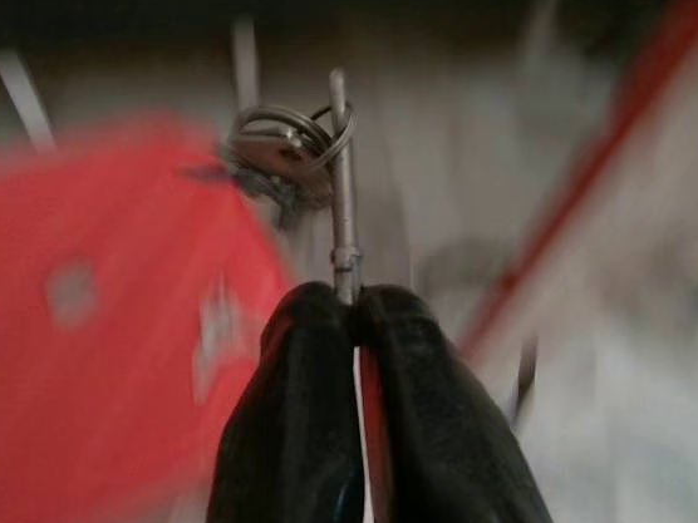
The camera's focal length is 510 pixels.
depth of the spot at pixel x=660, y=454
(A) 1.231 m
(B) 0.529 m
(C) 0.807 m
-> C
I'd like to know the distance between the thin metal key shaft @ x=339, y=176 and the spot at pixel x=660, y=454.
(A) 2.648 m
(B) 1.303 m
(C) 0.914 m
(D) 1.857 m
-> C
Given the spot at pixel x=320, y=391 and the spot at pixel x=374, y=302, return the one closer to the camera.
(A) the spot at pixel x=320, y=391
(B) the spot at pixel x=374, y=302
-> A
